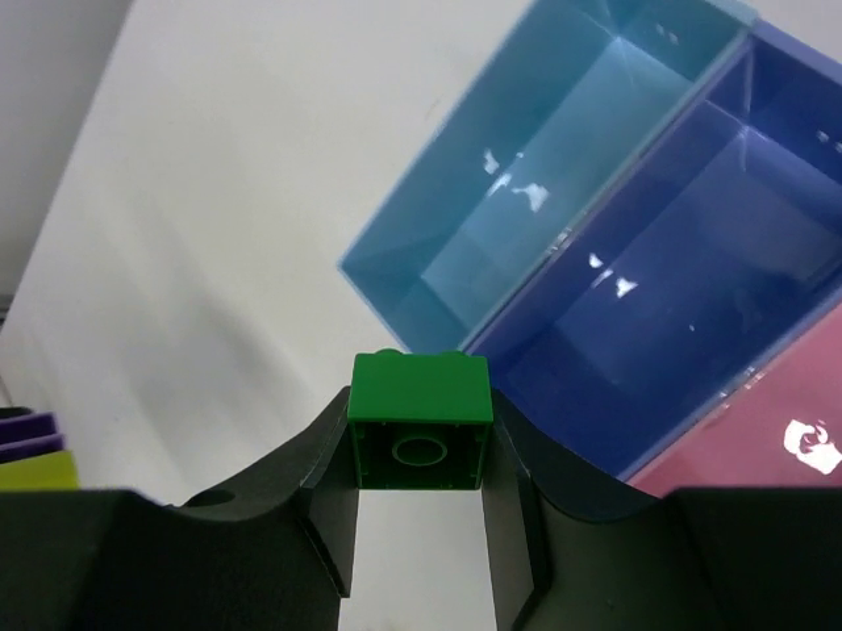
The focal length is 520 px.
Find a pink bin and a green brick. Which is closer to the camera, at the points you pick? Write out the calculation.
Pink bin: pixel (790, 441), depth ≈ 21.1 cm
Green brick: pixel (421, 423), depth ≈ 11.9 cm
Comparison: 11.9 < 21.1
Answer: green brick
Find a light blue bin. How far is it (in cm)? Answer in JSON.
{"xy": [553, 172], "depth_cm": 26.2}
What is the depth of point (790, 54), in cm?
15.3
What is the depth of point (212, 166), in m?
0.399
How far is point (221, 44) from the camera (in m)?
0.394
